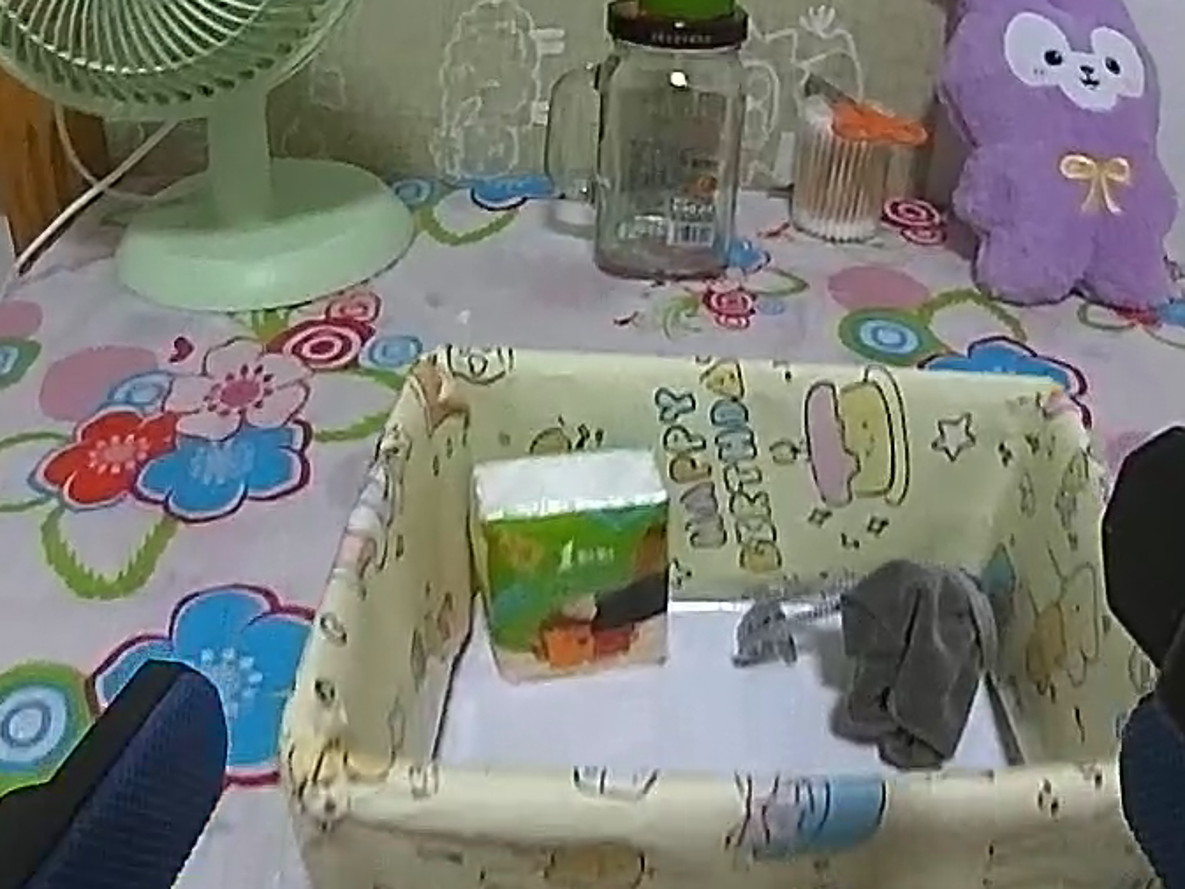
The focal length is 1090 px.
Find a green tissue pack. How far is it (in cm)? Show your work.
Position in the image: (574, 564)
Edges: (478, 571), (668, 556)
Span in the image = sqrt((668 - 478)^2 + (571 - 556)^2) = 191 px
Actual span ≈ 5.3 cm
Distance = focal length * actual span / span in the image = 1090 * 5.3 / 191 = 30.2 cm
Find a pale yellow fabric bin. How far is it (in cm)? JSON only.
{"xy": [659, 851], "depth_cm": 18.7}
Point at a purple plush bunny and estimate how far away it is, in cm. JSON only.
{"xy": [1064, 138], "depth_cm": 56.2}
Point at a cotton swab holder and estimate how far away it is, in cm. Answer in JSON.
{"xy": [856, 173], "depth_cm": 61.4}
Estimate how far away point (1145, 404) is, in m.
0.50
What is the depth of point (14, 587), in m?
0.34
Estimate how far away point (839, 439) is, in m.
0.32
